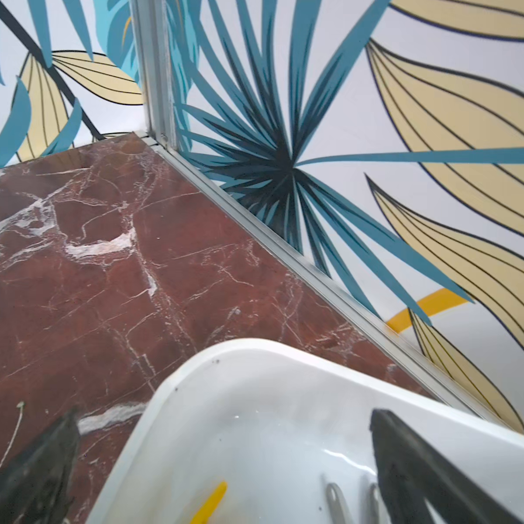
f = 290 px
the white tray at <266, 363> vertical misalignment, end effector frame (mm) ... down by 26
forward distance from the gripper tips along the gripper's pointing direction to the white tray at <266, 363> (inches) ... 2.0
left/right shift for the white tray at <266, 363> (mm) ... right by 21
